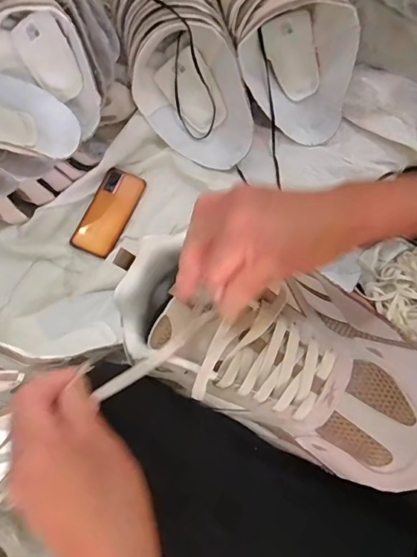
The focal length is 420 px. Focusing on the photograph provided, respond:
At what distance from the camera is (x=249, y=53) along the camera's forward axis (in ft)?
2.363

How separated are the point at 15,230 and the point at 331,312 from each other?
1.875 feet

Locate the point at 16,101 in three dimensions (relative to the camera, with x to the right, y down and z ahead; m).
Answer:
(-0.310, -0.286, 0.655)

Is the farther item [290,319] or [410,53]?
[410,53]

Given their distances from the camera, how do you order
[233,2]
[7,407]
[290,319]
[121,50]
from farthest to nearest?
[121,50] → [233,2] → [7,407] → [290,319]

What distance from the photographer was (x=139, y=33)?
0.680 metres

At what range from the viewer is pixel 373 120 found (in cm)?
77.3

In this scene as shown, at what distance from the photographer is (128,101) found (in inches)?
28.49

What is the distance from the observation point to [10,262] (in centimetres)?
72.2

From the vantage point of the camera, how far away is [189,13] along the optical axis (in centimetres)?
64.2

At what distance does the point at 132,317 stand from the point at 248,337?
10.6 cm

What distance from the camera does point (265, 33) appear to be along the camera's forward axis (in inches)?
28.45

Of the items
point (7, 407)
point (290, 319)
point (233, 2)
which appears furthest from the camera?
point (233, 2)

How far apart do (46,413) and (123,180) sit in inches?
23.41

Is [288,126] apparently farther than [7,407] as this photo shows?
Yes

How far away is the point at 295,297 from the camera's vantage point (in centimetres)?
33.4

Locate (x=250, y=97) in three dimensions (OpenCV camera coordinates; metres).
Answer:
(0.075, -0.326, 0.741)

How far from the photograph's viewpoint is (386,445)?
29.6cm

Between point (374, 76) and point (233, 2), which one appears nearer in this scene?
point (233, 2)

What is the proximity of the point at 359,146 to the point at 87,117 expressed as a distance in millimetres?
489

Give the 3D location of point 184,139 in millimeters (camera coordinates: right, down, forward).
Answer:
(-45, -260, 769)

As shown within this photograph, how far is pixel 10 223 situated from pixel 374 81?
27.36 inches

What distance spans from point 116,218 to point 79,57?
0.268 metres
